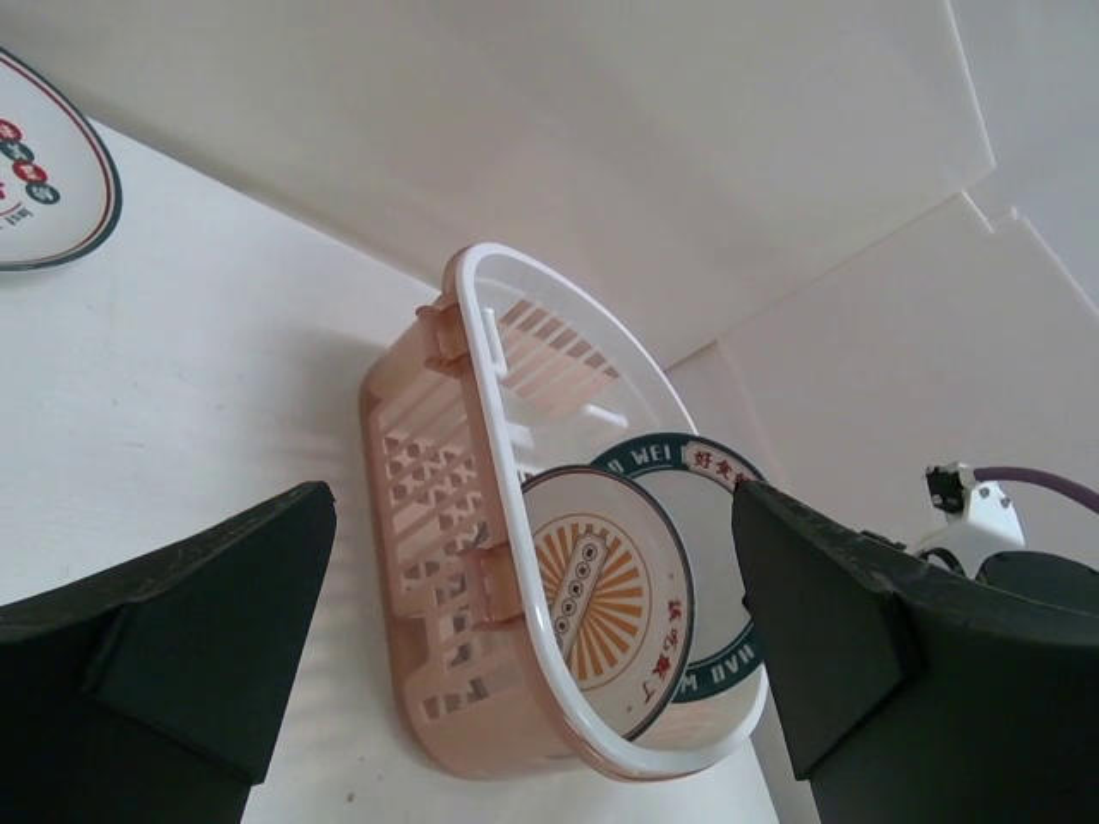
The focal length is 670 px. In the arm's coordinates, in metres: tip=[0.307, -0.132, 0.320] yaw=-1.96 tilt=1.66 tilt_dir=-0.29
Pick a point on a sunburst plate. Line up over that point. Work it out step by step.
Sunburst plate: at (595, 593)
Going straight down, the gripper lands at: (28, 804)
Gap right in the picture ≈ 0.238 m
Gap up in the picture ≈ 0.160 m
Picture right, in the arm's axes = (cos(yaw), sin(yaw)) = (cos(-1.96), sin(-1.96)) = (-0.379, -0.925)
Picture up, in the arm's axes = (-sin(yaw), cos(yaw)) = (0.925, -0.379)
Move = gap right × picture right + gap up × picture up = 0.238 × (-0.379, -0.925) + 0.160 × (0.925, -0.379) = (0.058, -0.281) m
Target = tip + move = (0.307, -0.132) + (0.058, -0.281) = (0.365, -0.413) m
Length of the move = √(0.058² + (-0.281)²) = 0.287 m
Lined up already (within 0.02 m)? 0.287 ≥ 0.02, so no
